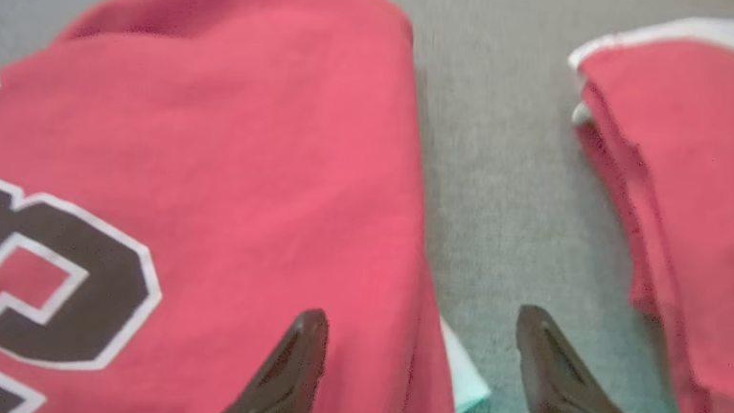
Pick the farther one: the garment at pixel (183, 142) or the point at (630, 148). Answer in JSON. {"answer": "garment at pixel (183, 142)"}
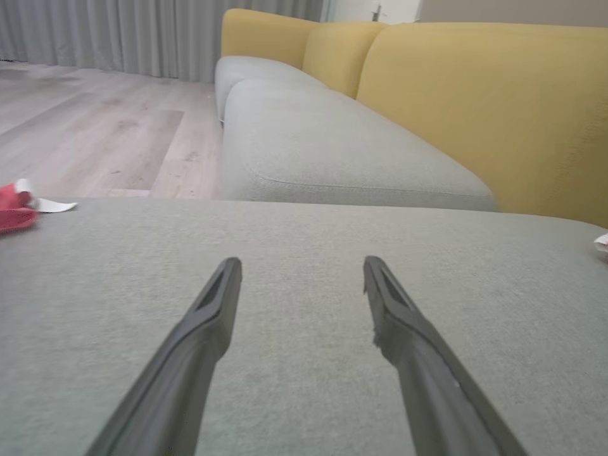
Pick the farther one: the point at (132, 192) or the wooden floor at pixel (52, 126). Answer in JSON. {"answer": "wooden floor at pixel (52, 126)"}
